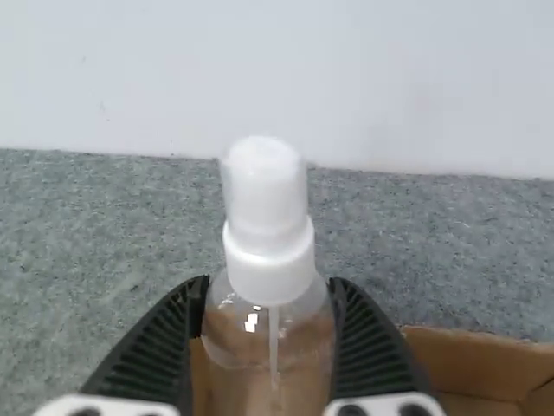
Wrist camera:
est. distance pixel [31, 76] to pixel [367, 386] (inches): 15.2
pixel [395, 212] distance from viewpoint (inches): 13.2
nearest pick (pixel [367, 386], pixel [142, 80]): pixel [367, 386]
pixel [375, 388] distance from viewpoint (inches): 3.2
